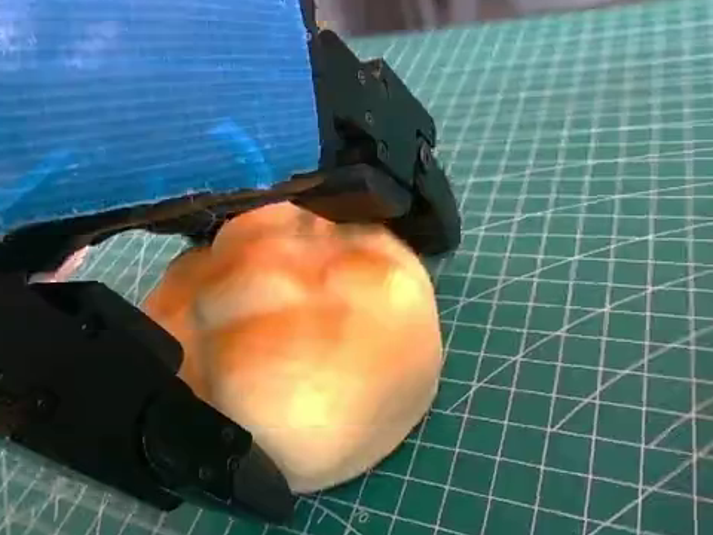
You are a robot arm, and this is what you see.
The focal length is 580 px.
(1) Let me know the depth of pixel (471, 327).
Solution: 16.3 cm
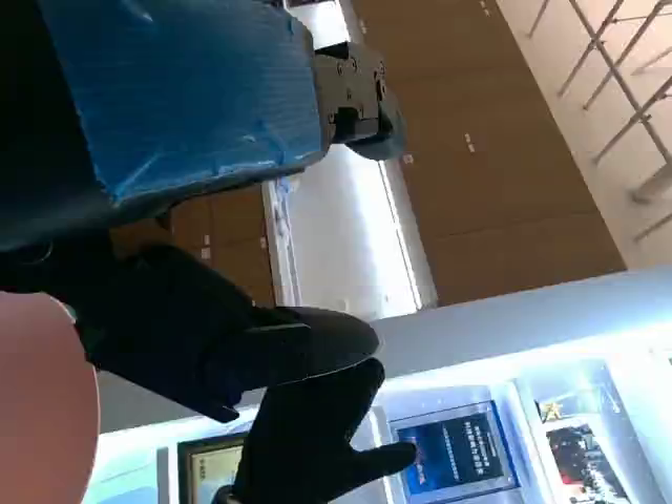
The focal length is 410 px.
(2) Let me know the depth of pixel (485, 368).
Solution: 102.0 cm
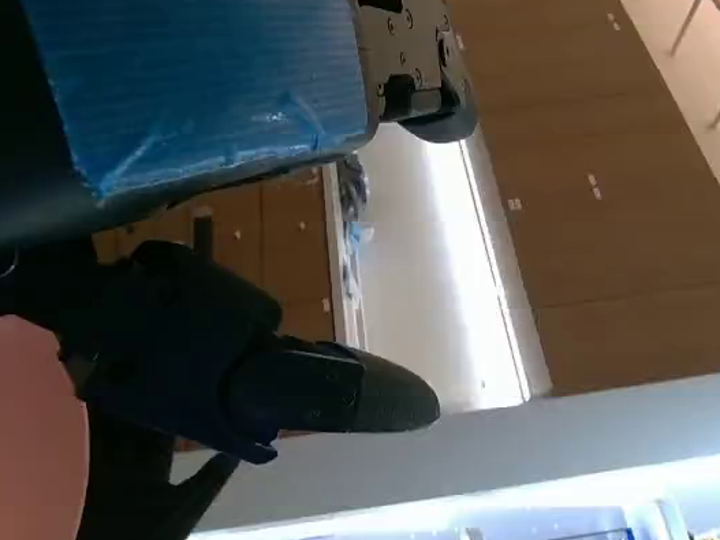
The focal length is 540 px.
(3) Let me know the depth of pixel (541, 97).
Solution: 233.7 cm
